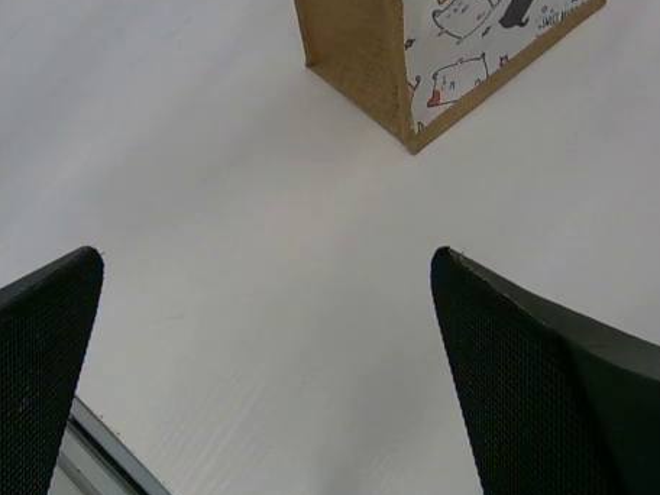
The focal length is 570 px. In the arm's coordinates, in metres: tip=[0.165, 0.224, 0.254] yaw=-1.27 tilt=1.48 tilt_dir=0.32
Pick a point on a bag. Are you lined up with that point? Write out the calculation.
Bag: pixel (417, 38)
Where the gripper would land if it went straight down: (373, 433)
Error right in the image ≈ 0.063 m
Error up in the image ≈ 0.217 m
Image right, in the arm's axes = (cos(yaw), sin(yaw)) = (cos(-1.27), sin(-1.27)) = (0.296, -0.955)
Image up, in the arm's axes = (-sin(yaw), cos(yaw)) = (0.955, 0.296)
Move = error right × image right + error up × image up = 0.063 × (0.296, -0.955) + 0.217 × (0.955, 0.296) = (0.226, 0.004) m
Goal = tip + move = (0.165, 0.224) + (0.226, 0.004) = (0.391, 0.228) m
Distance to move = √(0.226² + 0.004²) = 0.226 m
Lined up (within 0.02 m)? 0.226 ≥ 0.02, so no
